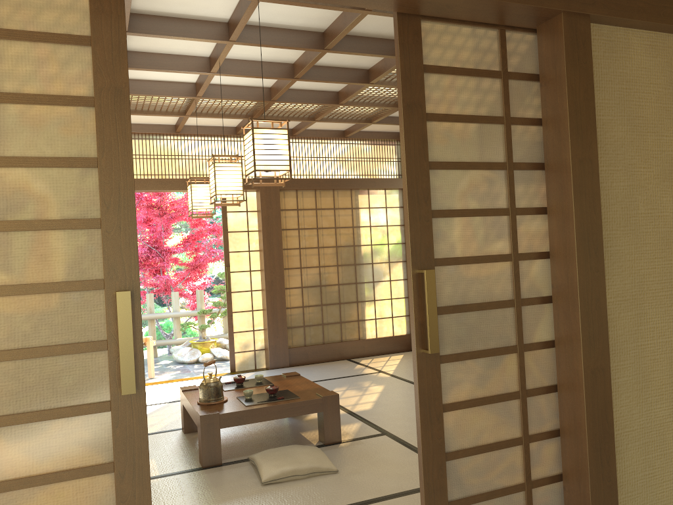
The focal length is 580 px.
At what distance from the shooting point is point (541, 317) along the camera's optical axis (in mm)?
2347

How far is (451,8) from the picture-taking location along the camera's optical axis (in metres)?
2.10

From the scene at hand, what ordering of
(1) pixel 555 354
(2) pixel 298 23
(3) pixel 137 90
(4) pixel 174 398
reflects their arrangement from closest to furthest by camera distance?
1. (1) pixel 555 354
2. (2) pixel 298 23
3. (3) pixel 137 90
4. (4) pixel 174 398

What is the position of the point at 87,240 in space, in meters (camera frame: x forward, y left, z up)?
(1.71, 0.73, 0.04)

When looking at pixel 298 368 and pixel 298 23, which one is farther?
pixel 298 368

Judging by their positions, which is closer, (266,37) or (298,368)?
(266,37)

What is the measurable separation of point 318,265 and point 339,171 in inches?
50.4

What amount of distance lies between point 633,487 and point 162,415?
4.07m

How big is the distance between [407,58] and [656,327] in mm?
1499

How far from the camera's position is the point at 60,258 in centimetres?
168

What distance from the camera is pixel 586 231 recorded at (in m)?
2.21

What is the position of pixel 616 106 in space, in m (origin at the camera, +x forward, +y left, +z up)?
(2.36, -1.13, 0.59)

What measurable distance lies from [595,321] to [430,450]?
31.4 inches

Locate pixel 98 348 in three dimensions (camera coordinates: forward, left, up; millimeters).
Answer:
(1713, 698, -281)

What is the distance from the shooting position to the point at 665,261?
8.01 feet

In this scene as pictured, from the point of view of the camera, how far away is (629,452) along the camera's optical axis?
2335 mm

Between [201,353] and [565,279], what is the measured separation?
283 inches

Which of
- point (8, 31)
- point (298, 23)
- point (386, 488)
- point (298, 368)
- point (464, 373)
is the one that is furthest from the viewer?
point (298, 368)

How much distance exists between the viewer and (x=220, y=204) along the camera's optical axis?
450cm

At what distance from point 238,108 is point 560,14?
4382mm

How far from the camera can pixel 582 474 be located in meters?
2.22

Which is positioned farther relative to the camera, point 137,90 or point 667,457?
point 137,90

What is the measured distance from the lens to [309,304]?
24.6ft
